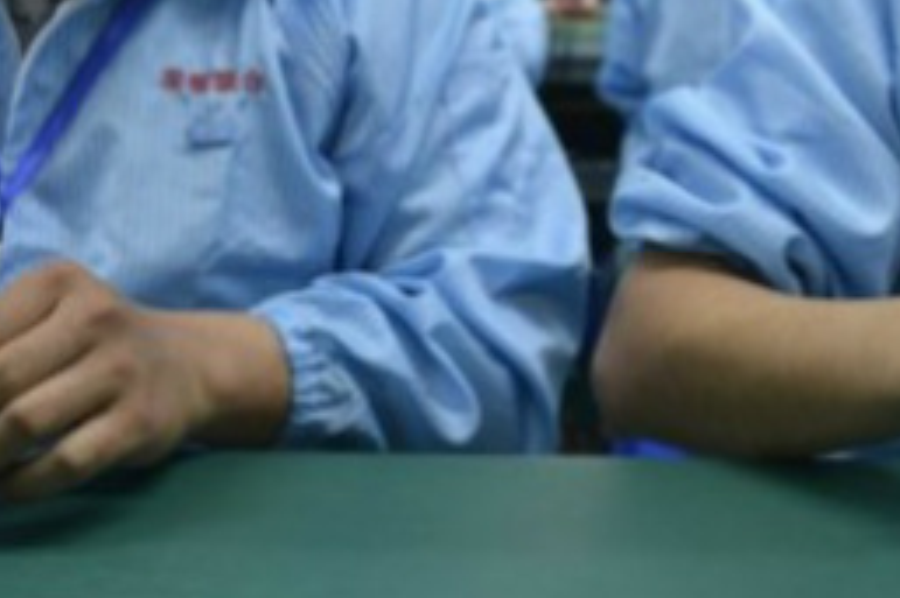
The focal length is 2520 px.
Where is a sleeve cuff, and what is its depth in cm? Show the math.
Pixel: (316, 382)
Opposite edges: (281, 299), (341, 442)
Apparent size = sqrt((341 - 281)**2 + (442 - 299)**2) = 155 px
Actual size ~ 7.4 cm
Depth = focal length * actual size / apparent size = 2520 * 7.4 / 155 = 120.3 cm
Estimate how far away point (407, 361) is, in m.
1.220
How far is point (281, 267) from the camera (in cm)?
127.6
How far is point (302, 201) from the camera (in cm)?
128.2
